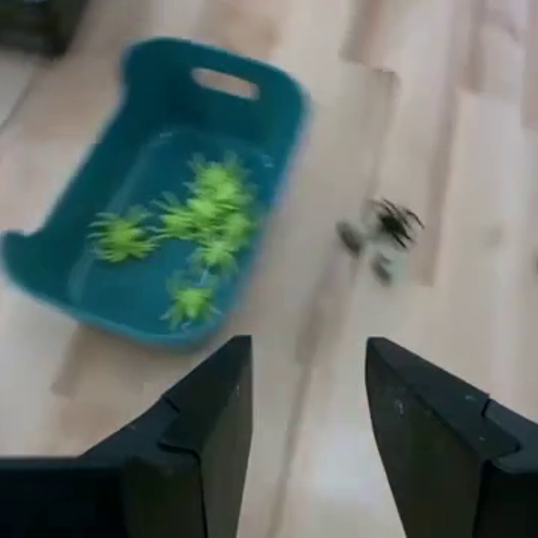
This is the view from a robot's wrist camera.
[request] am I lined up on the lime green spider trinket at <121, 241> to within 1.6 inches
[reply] nope
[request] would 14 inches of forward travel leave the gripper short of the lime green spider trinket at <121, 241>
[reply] nope
